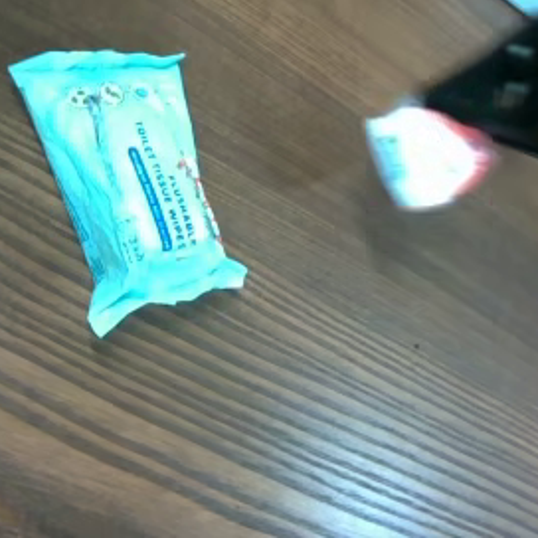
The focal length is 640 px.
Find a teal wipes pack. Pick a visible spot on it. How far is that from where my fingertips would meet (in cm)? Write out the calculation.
Where the fingertips would meet: pixel (234, 411), depth ≈ 9.5 cm
Teal wipes pack: pixel (105, 95), depth ≈ 28.5 cm
Forward = object depth − fingertip depth = 28.5 − 9.5 = 19.0 cm
Right of the fingertips ≈ -5.9 cm
Down from the fingertips ≈ -7.3 cm
Straight-line distance = √(forward² + right² + down²) = √(19.0² + (-5.9)² + (-7.3)²) = 21.2 cm
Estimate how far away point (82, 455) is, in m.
0.269
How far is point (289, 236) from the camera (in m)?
0.355
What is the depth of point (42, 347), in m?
0.272
